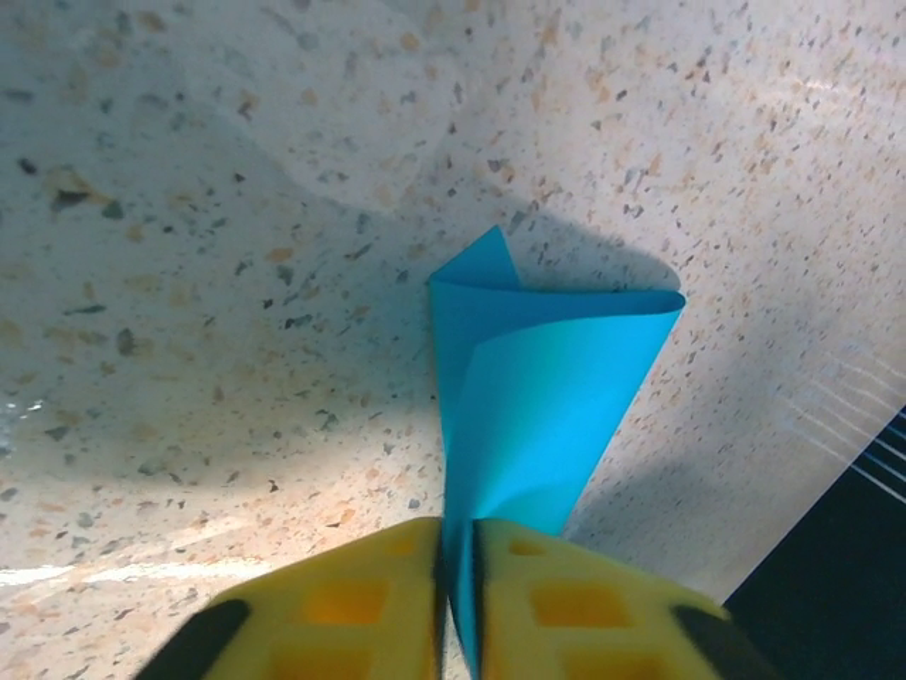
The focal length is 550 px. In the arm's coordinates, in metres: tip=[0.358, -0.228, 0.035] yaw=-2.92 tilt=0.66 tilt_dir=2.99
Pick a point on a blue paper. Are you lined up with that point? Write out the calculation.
Blue paper: at (542, 371)
Where the gripper would land, going straight down: (387, 447)
Offset right in the picture ≈ 0.035 m
Offset up in the picture ≈ 0.005 m
Picture right, in the arm's axes = (cos(yaw), sin(yaw)) = (cos(-2.92), sin(-2.92)) = (-0.976, -0.220)
Picture up, in the arm's axes = (-sin(yaw), cos(yaw)) = (0.220, -0.976)
Move = offset right × picture right + offset up × picture up = 0.035 × (-0.976, -0.220) + 0.005 × (0.220, -0.976) = (-0.033, -0.013) m
Target = tip + move = (0.358, -0.228) + (-0.033, -0.013) = (0.325, -0.241) m
Length of the move = √((-0.033)² + (-0.013)²) = 0.035 m
Lined up (within 0.02 m)? 0.035 ≥ 0.02, so no
